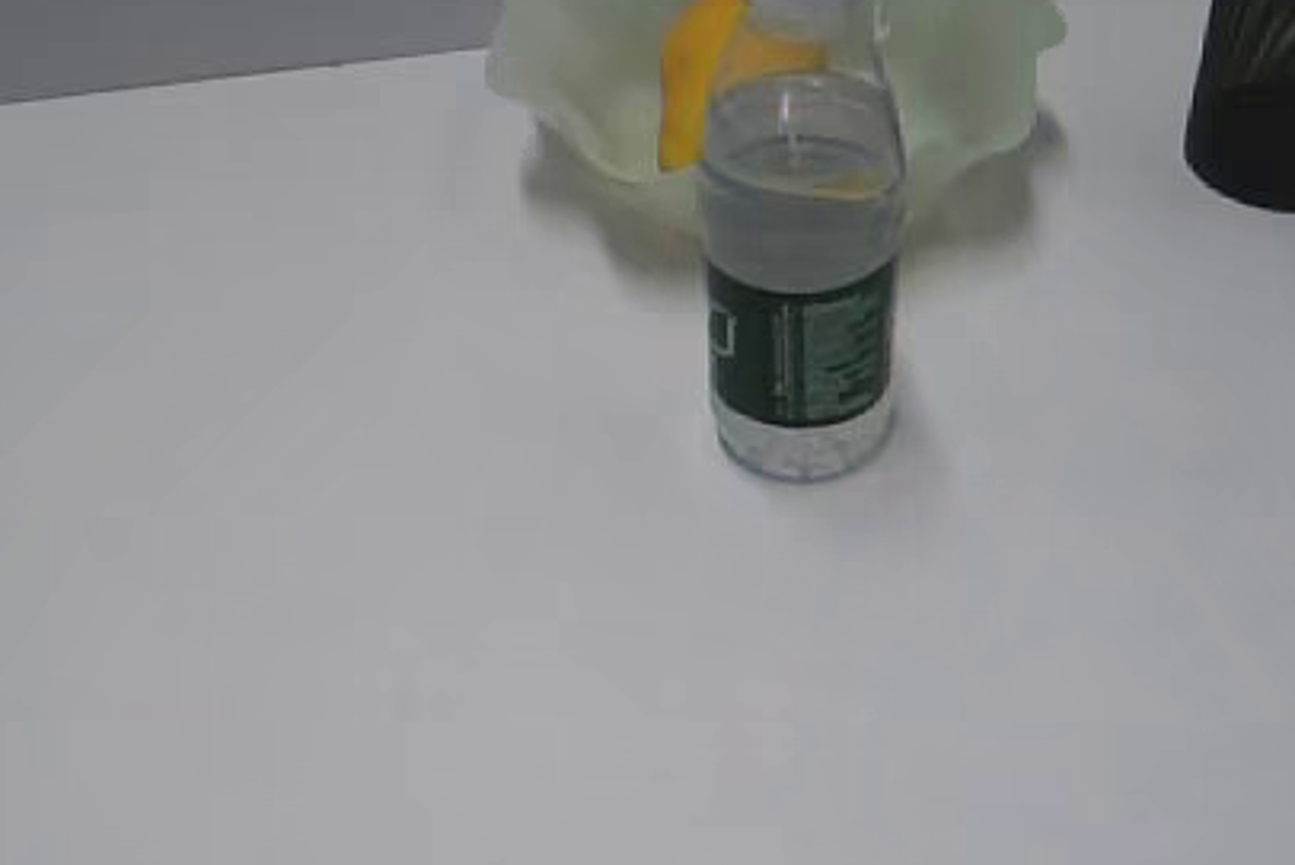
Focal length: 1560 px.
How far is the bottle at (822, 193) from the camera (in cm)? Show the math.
Real span ≈ 5.6 cm
Opposite edges: (700, 193), (901, 193)
Apparent span = 901 - 700 = 201 px
Distance = focal length * real span / apparent span = 1560 * 5.6 / 201 = 43.5 cm
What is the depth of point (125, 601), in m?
0.474
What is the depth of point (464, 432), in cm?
52.0
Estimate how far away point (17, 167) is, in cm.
62.6
